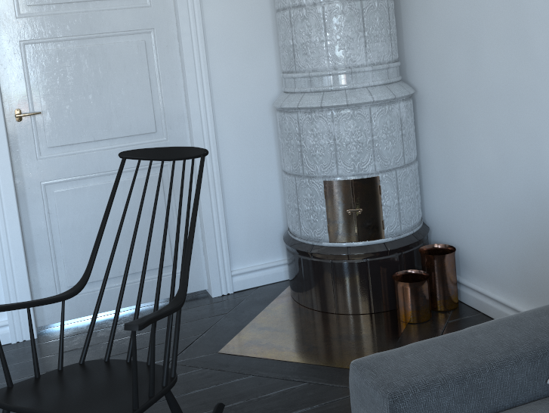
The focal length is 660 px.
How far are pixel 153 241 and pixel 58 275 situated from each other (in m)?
0.52

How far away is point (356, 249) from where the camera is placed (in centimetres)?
326

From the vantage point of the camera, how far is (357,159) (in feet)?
10.4

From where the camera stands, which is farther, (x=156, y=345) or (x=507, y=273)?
(x=156, y=345)

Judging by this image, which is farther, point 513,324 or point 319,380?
point 319,380

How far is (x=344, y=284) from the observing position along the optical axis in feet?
10.8

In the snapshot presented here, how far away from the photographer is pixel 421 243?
3.39 meters

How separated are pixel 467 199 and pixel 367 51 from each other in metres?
0.84

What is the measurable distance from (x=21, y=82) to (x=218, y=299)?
1544 millimetres

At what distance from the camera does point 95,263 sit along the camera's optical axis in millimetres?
3561

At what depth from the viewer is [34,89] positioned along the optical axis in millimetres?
3288

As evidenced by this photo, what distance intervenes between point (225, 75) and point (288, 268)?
109cm

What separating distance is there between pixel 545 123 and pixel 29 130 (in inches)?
94.5

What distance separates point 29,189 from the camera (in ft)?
11.0

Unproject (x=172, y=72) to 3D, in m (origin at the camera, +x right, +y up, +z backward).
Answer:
(-0.55, 0.72, -3.50)

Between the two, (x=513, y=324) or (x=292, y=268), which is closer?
(x=513, y=324)

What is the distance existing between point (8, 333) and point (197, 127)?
1399 millimetres

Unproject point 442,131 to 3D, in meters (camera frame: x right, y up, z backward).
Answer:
(0.82, 0.37, -3.23)

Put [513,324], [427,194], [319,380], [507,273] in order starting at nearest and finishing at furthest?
[513,324]
[319,380]
[507,273]
[427,194]

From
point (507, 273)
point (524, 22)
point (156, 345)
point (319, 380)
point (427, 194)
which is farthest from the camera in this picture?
point (427, 194)

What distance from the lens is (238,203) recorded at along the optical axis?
372 cm

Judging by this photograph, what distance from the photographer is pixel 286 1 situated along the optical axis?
10.4 feet

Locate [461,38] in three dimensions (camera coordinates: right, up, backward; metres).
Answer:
(0.84, 0.75, -2.95)
